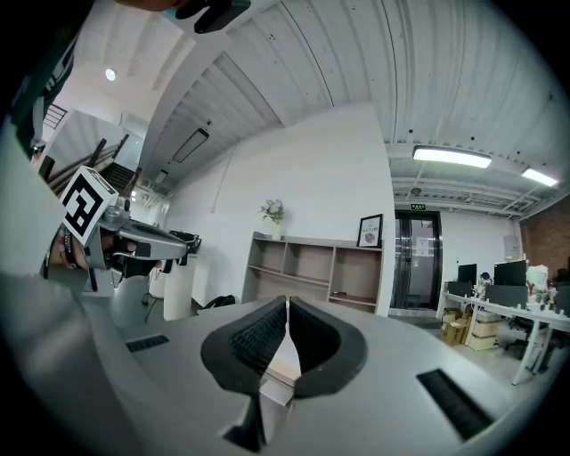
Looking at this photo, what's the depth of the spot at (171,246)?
Somewhere near 15.5 centimeters.

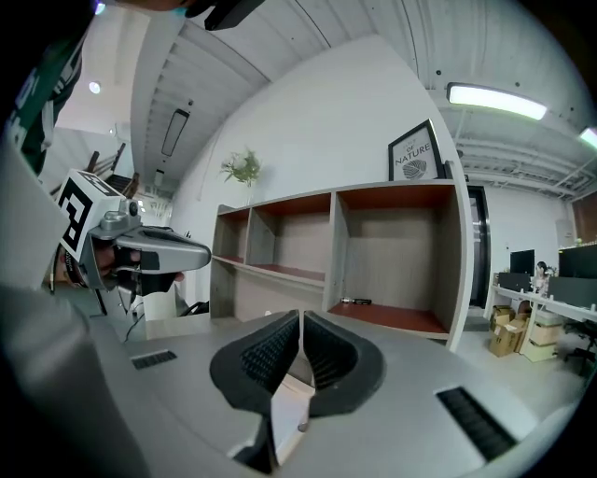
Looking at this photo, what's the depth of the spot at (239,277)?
Somewhere near 70.8 centimeters.

